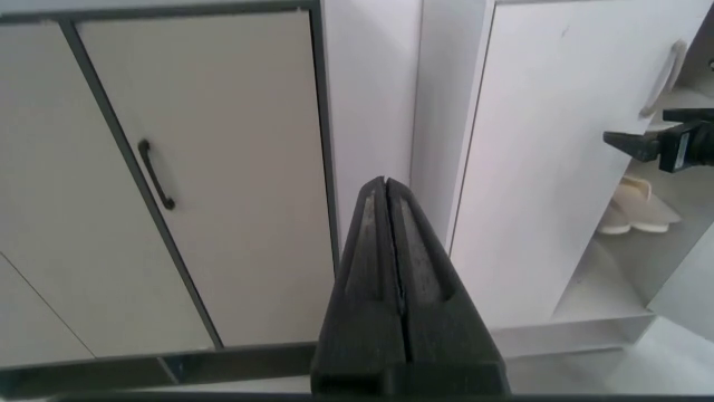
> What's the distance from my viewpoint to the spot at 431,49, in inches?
25.4 in
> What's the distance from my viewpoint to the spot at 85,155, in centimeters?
51.1 cm
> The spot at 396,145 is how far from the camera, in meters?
0.854 m
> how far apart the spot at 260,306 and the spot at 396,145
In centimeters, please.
47.3 cm
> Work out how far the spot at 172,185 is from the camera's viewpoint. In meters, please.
0.548 m
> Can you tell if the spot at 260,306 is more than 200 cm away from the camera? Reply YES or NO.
NO
